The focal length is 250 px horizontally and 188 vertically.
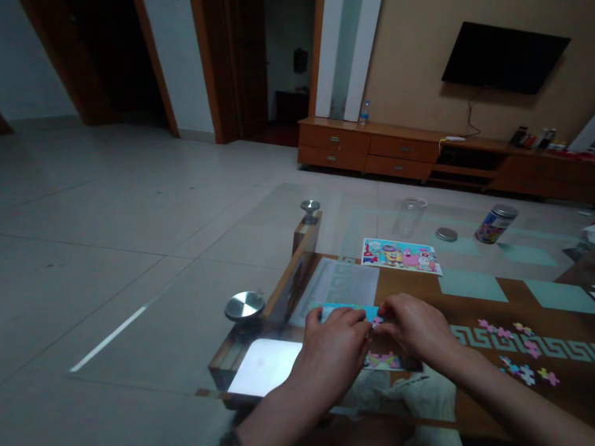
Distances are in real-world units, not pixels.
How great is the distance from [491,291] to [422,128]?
1791mm

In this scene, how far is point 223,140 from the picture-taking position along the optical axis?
2311mm

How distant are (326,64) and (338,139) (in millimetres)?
659

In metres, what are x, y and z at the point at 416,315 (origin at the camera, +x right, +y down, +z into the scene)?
(0.142, 0.148, 0.284)

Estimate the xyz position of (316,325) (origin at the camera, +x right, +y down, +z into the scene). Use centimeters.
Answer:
(2.7, 16.5, 32.4)

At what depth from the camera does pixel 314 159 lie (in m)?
1.731

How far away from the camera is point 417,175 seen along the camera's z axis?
156.9cm

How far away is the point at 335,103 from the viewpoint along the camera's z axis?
5.511 ft

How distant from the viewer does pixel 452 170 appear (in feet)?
4.854

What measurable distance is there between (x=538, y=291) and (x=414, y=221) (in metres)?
0.290

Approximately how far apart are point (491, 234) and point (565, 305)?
0.209 metres

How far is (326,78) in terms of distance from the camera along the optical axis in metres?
1.577

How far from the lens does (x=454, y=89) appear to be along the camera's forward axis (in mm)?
1415

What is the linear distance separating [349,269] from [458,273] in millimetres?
445

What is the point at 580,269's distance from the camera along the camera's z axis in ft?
1.838

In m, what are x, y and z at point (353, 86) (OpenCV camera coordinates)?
(0.372, -1.253, 1.564)

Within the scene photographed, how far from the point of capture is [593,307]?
350 millimetres
